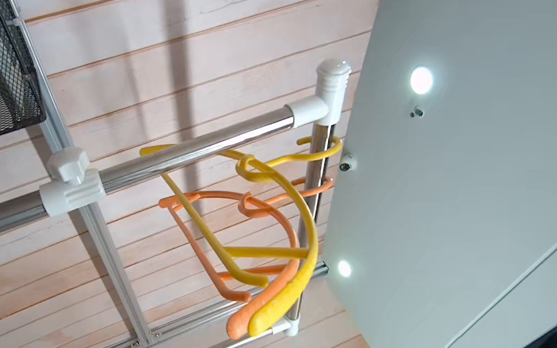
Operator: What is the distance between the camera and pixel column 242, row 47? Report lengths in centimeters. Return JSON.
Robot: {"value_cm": 56.5}
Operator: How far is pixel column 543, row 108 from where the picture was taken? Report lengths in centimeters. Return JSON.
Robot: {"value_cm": 156.9}
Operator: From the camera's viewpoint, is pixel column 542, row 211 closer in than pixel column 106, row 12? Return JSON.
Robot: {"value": false}
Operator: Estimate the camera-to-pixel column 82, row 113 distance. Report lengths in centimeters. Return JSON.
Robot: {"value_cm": 46.9}
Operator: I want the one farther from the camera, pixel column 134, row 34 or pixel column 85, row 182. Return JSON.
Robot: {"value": "pixel column 134, row 34"}
